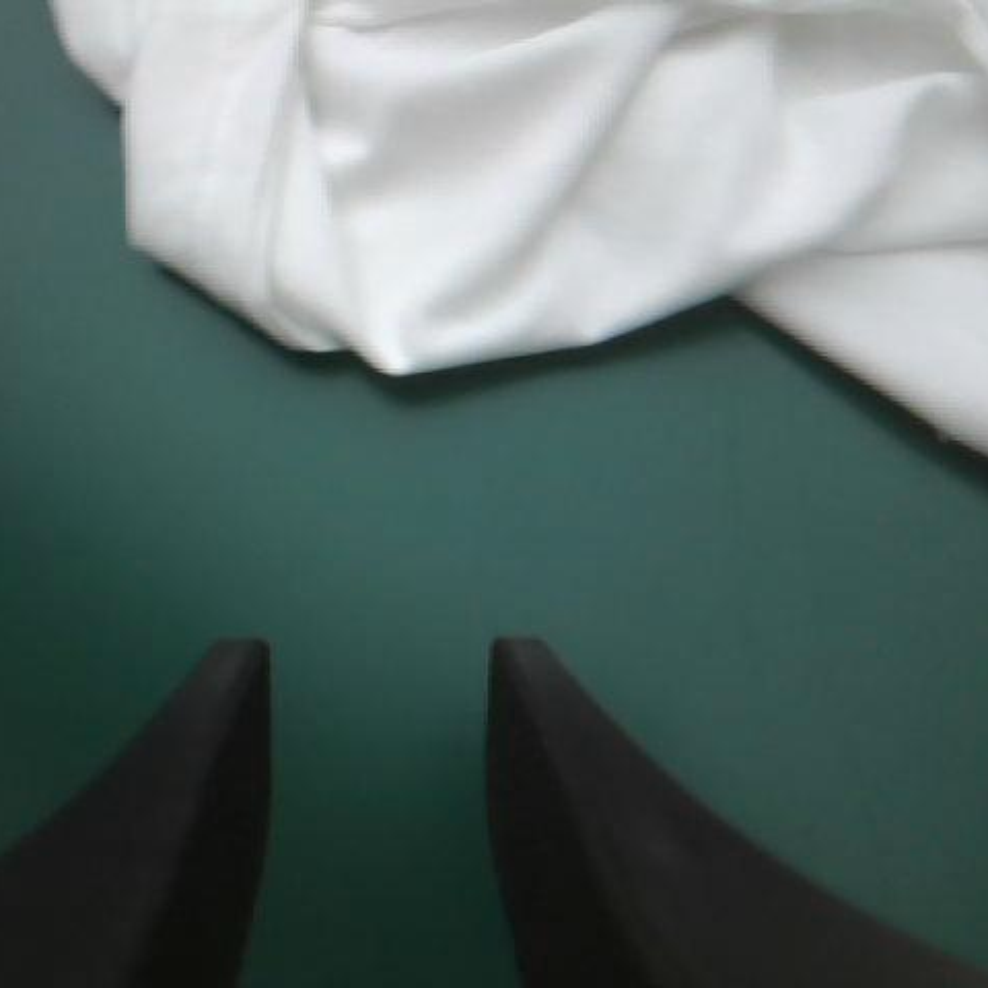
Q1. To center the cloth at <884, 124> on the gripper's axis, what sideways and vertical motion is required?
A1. 12.7 cm right, then 5.6 cm up

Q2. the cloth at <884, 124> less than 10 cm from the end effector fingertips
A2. no

